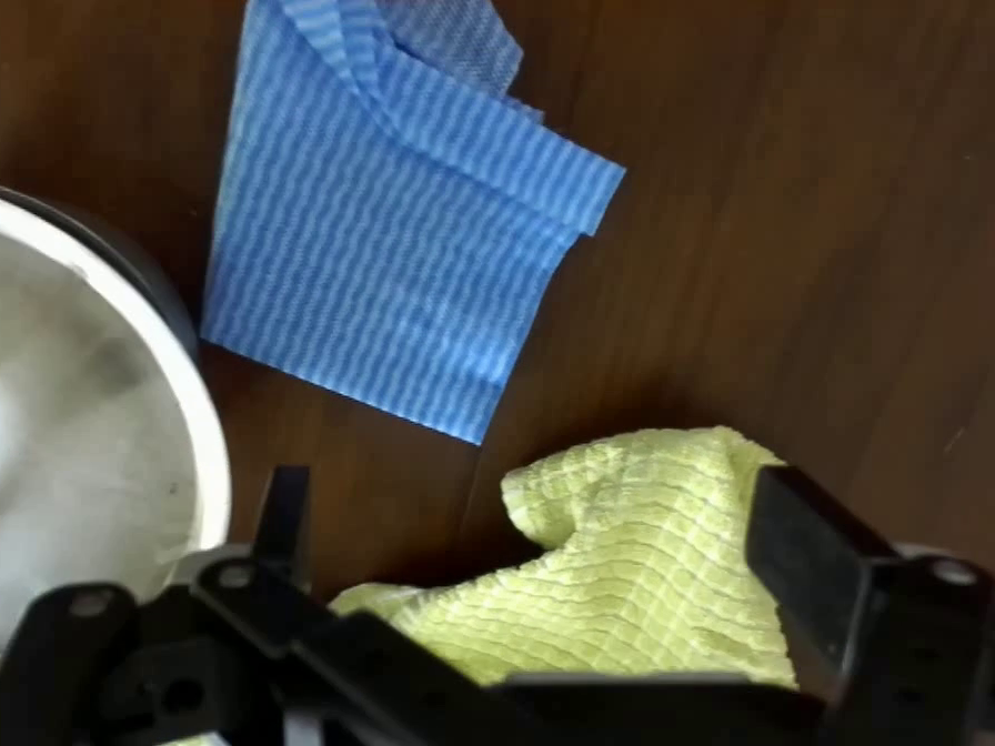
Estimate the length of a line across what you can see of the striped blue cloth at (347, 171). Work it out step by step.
Actual span ≈ 15.1 cm
Opposite edges: (228, 124), (563, 256)
Span in pixels = √((563 - 228)² + (256 - 124)²) = 360 px
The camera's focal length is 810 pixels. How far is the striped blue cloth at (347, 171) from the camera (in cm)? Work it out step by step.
Distance = focal length · actual span / span in pixels = 810 · 15.1 / 360 = 34.0 cm
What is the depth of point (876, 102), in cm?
34.0
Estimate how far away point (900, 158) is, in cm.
34.7
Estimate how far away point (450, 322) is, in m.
0.358
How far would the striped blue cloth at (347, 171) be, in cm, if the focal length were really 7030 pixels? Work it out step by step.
Distance = focal length · actual span / span in pixels = 7030 · 15.1 / 360 = 294.9 cm
